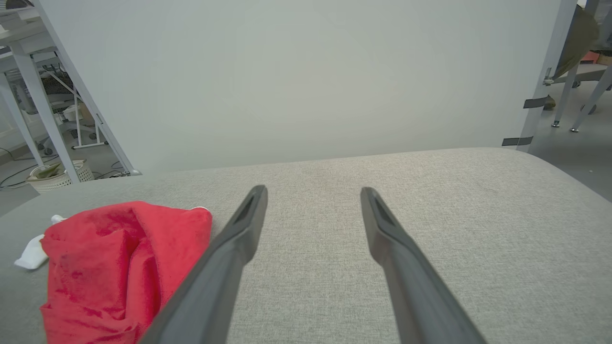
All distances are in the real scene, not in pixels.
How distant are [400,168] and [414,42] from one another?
0.289 m

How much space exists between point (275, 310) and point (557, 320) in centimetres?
22.1

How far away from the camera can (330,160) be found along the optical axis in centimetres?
44.7

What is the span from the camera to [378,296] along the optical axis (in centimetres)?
20.0

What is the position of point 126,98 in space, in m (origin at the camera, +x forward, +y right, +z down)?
(0.663, -0.521, -0.215)

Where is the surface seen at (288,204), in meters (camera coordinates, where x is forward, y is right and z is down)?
(0.322, -0.024, 0.045)

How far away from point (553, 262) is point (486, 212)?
0.075 m

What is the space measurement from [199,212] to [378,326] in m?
0.214

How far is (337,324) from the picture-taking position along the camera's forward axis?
0.186 meters

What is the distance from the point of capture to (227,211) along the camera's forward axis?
32.5cm

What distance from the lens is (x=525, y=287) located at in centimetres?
19.0

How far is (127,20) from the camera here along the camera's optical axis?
0.542 metres

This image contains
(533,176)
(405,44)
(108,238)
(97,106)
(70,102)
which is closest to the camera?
(108,238)

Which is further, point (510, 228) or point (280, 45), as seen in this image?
point (280, 45)

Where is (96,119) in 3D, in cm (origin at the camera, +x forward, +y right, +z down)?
(72.4, -66.9, -17.0)

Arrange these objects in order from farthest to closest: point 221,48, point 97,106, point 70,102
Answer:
point 70,102 > point 97,106 > point 221,48

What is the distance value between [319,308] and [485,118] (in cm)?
57.5

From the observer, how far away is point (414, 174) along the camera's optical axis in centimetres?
35.5

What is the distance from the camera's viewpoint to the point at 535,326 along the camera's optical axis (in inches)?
6.48

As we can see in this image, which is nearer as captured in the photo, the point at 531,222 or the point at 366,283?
the point at 366,283

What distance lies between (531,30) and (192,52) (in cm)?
72.5

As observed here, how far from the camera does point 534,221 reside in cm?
24.9
